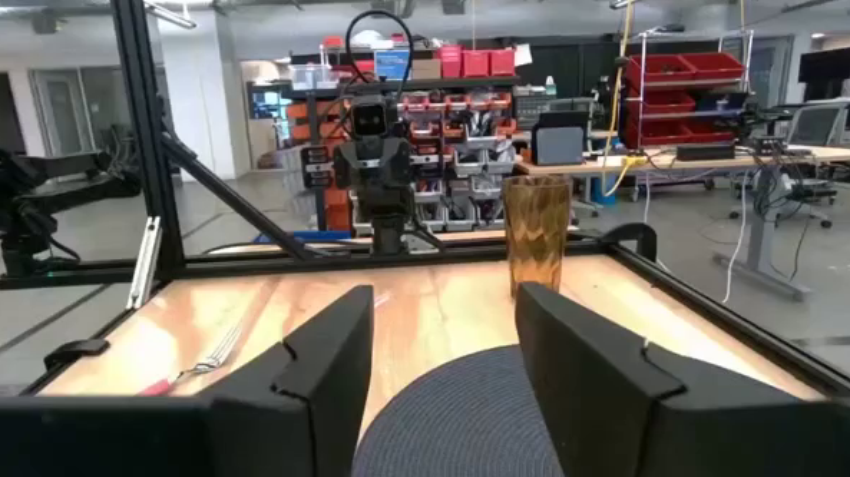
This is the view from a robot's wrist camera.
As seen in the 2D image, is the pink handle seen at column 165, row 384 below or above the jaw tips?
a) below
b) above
a) below

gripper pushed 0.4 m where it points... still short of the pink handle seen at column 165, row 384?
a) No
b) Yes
a) No

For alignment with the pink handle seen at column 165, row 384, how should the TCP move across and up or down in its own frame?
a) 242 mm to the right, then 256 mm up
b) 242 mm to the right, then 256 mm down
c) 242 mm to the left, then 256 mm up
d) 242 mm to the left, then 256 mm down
d) 242 mm to the left, then 256 mm down

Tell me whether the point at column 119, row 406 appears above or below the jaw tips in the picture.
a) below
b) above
a) below

